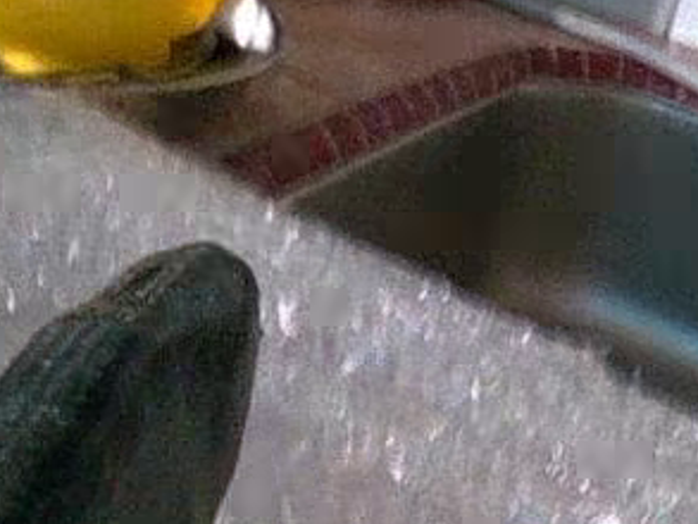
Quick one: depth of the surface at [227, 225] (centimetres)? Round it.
21cm
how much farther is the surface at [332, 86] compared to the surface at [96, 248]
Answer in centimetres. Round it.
19cm
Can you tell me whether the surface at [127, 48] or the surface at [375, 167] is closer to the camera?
The surface at [127, 48]
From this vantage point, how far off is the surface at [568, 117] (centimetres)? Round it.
50cm
